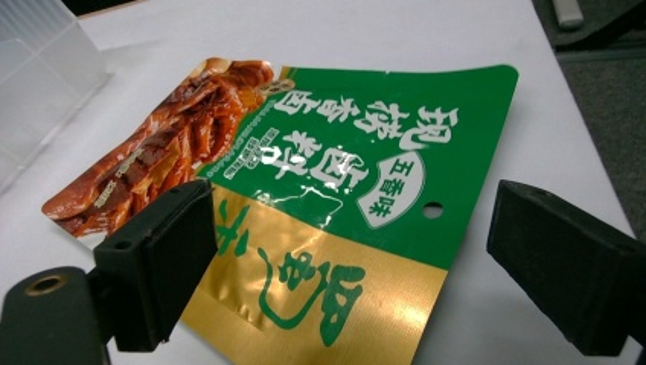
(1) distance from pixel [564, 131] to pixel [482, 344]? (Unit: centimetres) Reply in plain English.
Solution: That's roughly 10.2 centimetres.
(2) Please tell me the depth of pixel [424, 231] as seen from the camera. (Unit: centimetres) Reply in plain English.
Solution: Estimated at 12.6 centimetres.
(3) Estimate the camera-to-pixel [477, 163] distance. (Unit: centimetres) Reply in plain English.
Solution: Depth: 13.6 centimetres.
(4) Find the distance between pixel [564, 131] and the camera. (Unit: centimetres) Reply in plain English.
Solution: It's about 14.6 centimetres away.
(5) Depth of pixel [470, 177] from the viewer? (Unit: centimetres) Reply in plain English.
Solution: It's roughly 13.4 centimetres from the lens.
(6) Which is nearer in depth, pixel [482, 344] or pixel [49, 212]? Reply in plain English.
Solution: Pixel [482, 344], it seems.
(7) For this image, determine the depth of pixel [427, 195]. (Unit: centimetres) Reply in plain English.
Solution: 13.4 centimetres, roughly.
